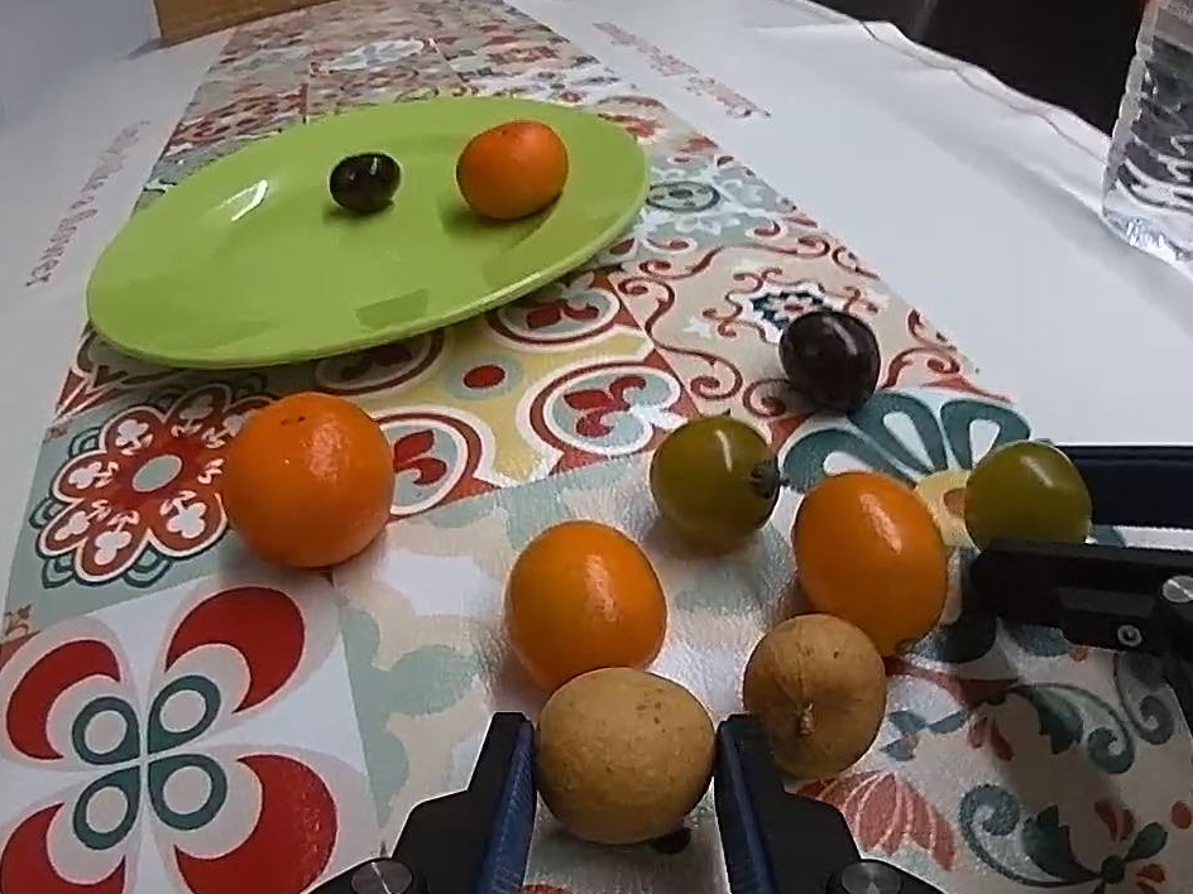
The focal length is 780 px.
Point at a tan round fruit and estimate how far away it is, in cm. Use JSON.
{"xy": [622, 743], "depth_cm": 10.4}
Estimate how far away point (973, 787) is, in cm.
13.4
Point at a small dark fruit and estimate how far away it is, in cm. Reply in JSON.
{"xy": [825, 350], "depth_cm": 19.2}
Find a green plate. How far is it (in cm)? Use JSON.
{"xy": [243, 264], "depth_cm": 25.9}
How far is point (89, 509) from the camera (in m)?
0.185
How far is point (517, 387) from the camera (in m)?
0.212
